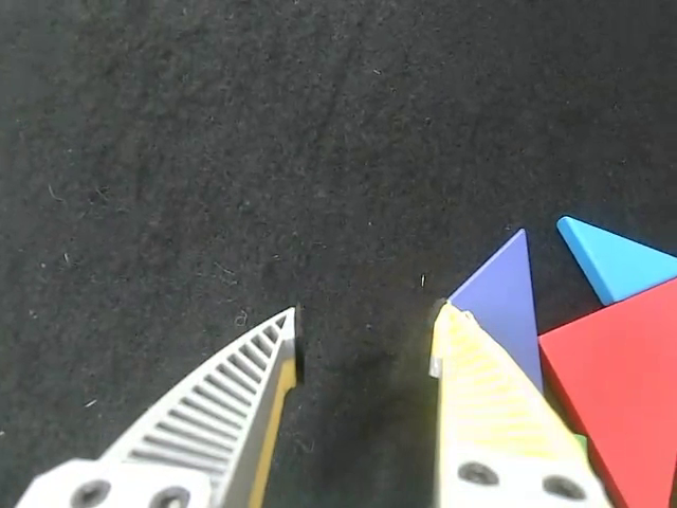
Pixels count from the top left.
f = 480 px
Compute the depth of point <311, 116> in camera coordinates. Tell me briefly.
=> Roughly 19.6 centimetres.
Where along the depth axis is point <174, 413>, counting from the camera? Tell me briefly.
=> I'd estimate 9.0 centimetres.
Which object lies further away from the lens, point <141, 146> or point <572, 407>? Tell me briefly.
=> Point <141, 146> is further.
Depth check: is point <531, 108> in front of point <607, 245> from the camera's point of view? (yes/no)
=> No.
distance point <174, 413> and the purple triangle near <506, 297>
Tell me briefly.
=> Straight line: 11.5 centimetres.
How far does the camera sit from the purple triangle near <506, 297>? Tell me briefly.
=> I'd estimate 16.2 centimetres.
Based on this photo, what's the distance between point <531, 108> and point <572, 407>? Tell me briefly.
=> I get 11.7 centimetres.
